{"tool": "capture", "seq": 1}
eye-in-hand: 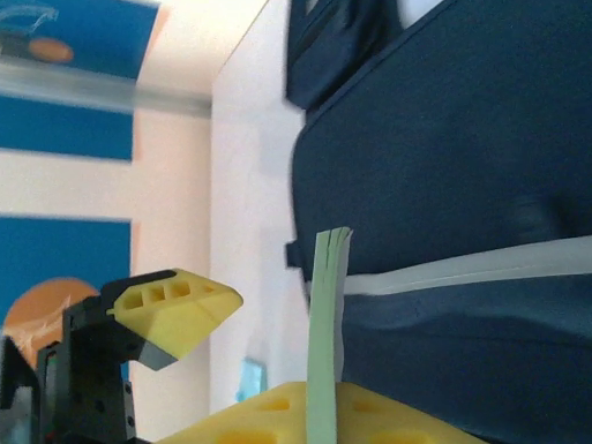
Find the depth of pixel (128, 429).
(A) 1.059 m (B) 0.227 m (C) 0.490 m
B

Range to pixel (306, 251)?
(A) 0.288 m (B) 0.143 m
A

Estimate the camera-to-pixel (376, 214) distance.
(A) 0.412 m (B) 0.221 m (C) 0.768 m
B

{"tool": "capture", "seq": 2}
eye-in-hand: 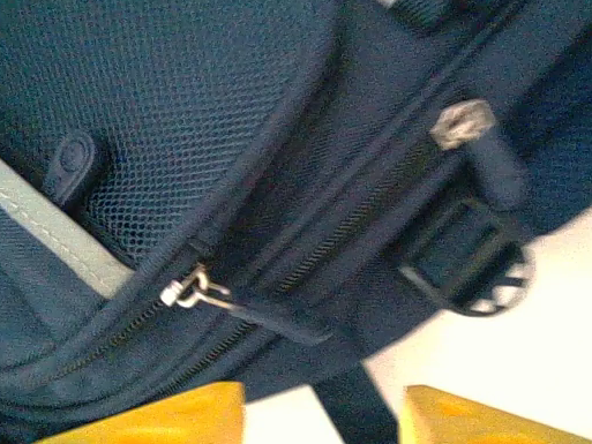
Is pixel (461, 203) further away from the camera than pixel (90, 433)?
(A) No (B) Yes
B

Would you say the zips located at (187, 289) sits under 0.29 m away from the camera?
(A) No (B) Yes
B

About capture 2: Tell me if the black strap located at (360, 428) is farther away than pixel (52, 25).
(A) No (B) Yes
B

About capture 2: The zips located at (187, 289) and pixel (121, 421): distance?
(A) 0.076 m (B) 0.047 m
B

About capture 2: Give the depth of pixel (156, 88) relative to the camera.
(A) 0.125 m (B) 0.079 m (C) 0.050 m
A

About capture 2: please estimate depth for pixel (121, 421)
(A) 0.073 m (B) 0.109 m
A

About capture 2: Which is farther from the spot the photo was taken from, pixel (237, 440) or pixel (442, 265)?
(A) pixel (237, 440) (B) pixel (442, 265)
B

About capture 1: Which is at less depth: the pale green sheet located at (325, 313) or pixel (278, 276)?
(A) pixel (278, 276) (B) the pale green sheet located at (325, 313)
B

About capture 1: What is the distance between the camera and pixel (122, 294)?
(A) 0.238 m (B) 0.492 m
A

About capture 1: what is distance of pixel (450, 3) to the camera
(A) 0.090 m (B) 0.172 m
B

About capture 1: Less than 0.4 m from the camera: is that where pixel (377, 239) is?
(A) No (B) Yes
B

